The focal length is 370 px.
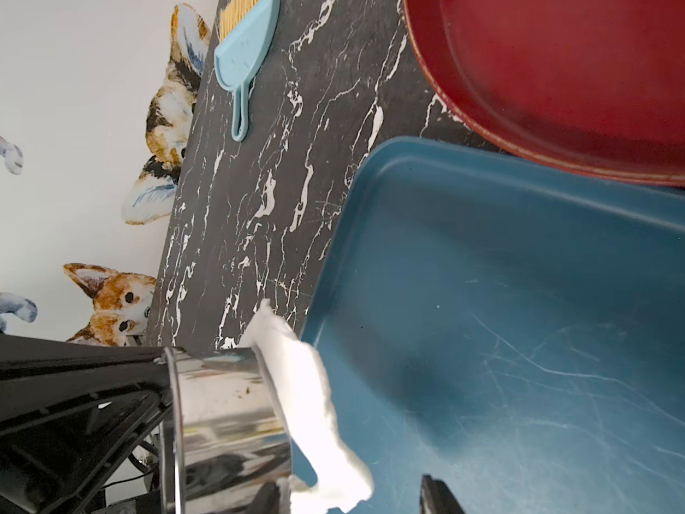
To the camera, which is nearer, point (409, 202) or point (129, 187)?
point (409, 202)

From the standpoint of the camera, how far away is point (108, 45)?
51.6 centimetres

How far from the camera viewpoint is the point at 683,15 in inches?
5.59

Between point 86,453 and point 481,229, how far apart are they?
204mm

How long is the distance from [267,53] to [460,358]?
0.345 metres

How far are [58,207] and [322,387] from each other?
1.856 feet

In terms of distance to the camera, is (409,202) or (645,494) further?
(409,202)

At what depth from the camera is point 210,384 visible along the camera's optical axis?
0.130 meters

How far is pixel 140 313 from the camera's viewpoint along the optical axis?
636mm

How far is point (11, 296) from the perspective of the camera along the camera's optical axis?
52.6 cm

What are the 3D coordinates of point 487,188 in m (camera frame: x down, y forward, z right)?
(-0.032, 0.187, 0.074)

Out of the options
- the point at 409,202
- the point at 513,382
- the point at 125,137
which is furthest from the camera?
the point at 125,137

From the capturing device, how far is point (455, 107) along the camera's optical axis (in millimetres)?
183

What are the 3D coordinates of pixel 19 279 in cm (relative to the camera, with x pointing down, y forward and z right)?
(3.1, 52.6, -45.1)

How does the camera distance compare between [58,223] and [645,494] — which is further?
[58,223]

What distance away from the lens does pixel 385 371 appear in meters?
0.215

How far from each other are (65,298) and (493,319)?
2.061ft

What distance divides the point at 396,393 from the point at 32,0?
0.586 m

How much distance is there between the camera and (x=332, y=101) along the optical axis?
301mm

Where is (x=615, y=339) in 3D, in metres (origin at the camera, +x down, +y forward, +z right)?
(0.030, 0.137, 0.106)

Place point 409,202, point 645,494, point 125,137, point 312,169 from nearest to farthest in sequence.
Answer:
1. point 645,494
2. point 409,202
3. point 312,169
4. point 125,137

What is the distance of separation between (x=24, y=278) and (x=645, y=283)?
68.6cm

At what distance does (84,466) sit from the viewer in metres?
0.152
